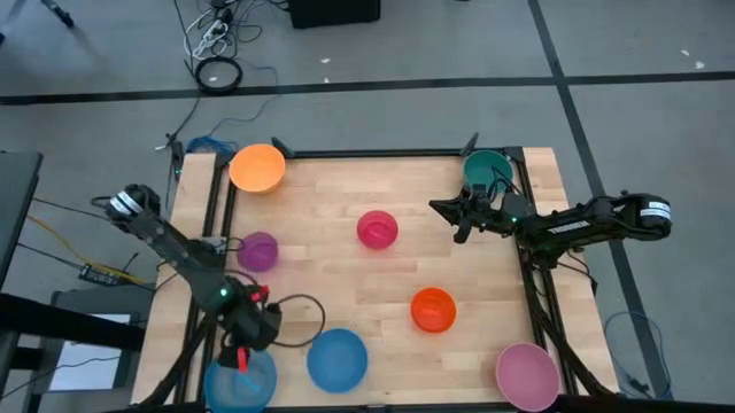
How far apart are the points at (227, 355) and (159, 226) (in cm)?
30.7
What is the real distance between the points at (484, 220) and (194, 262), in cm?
64.0
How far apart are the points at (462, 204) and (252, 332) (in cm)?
56.6
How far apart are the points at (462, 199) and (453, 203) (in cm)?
2.7
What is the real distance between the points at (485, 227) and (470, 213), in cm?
5.3
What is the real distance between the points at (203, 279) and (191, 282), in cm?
2.2
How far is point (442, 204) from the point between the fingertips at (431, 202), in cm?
3.1
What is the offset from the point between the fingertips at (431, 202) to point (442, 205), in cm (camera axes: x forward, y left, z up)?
-1.7, -2.6, -0.9
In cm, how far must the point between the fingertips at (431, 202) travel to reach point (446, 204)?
3.9
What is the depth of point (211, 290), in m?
0.660
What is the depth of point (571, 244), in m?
0.860
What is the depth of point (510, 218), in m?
0.826
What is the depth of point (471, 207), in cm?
88.8
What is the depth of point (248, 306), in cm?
70.1
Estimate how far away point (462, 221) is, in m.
0.833
